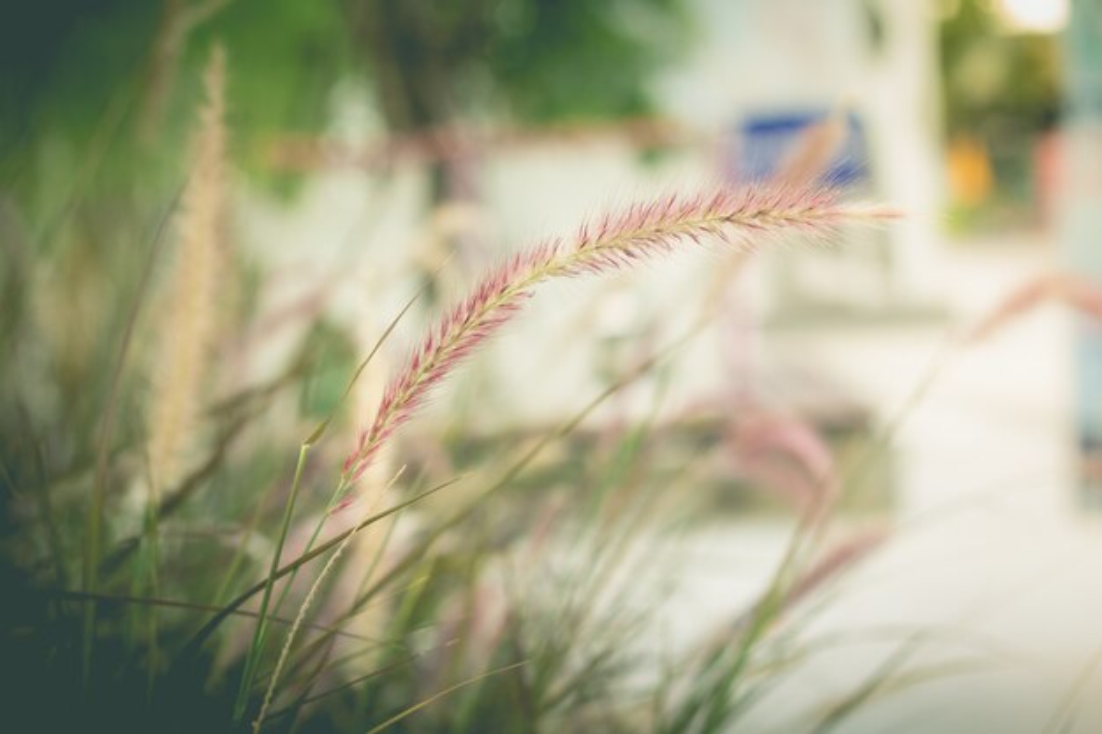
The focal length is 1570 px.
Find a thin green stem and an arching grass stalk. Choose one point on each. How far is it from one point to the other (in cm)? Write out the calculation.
Thin green stem: at (266, 592), depth ≈ 54.3 cm
Arching grass stalk: at (546, 264), depth ≈ 52.6 cm
Offset in the image plane ≈ 14.8 cm
Depth offset = 54.3 − 52.6 = 1.7 cm
Distance = √(offset in the image plane² + depth offset²) = √(14.8² + 1.7²) = 14.9 cm
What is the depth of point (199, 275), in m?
0.743
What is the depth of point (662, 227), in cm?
53.4
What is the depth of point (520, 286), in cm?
52.4
